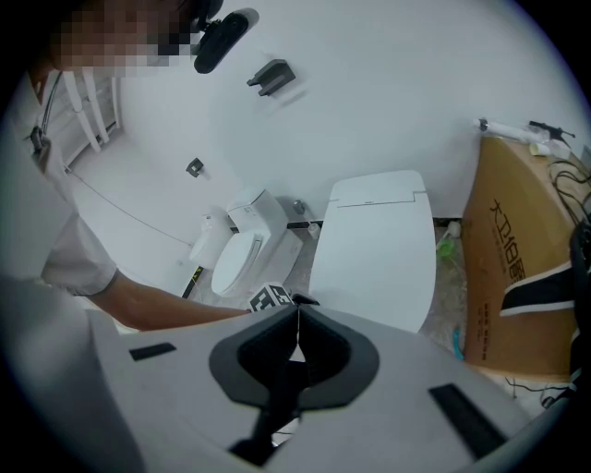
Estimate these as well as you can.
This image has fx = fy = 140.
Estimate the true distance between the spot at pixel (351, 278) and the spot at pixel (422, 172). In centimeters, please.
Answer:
Around 65.0 cm, point to point.
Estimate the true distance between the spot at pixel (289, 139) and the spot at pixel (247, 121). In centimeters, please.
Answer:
Around 28.5 cm, point to point.
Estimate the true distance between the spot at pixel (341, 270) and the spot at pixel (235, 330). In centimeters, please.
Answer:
Around 40.4 cm, point to point.
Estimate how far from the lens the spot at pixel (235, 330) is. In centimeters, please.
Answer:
Approximately 6.5 cm.
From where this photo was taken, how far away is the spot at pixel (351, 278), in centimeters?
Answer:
About 39.6 cm.
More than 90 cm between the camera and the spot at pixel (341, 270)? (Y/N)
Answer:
N.
